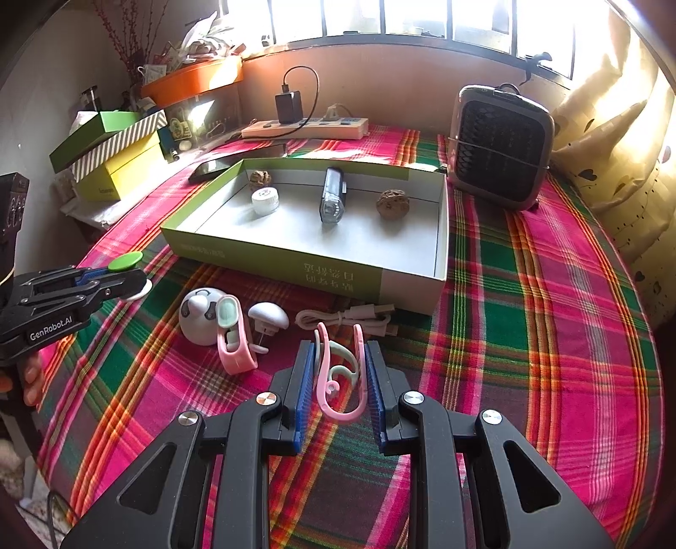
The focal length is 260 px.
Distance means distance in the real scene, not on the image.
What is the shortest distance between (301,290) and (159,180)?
1.465ft

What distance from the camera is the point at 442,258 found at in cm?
16.2

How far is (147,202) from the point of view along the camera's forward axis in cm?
32.9

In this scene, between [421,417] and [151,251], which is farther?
[151,251]

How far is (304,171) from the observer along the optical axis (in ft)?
0.90

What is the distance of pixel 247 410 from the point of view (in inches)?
2.75

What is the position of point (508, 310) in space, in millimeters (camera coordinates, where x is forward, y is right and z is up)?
(162, 128, -20)

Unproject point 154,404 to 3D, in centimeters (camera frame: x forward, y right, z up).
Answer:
(12.9, -12.1, -8.1)

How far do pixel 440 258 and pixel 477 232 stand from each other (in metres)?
0.09

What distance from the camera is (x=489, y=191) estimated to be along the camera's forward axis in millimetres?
241

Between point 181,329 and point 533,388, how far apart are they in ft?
0.80

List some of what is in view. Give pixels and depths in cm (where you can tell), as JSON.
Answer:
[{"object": "box", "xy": [338, 273], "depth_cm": 16.2}, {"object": "white jar", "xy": [264, 202], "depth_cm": 24.3}, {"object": "pink ear-hook clip", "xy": [338, 401]}, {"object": "black lamp", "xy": [331, 200], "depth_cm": 21.6}, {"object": "white panda ball", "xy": [196, 317], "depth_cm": 15.4}]

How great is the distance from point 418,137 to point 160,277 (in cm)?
47.5

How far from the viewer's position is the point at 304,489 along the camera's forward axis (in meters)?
0.10

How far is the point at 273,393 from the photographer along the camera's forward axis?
80 millimetres

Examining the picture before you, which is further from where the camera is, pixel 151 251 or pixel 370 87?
pixel 370 87

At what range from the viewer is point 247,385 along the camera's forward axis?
14.1 centimetres

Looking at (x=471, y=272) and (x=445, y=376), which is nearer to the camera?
(x=445, y=376)
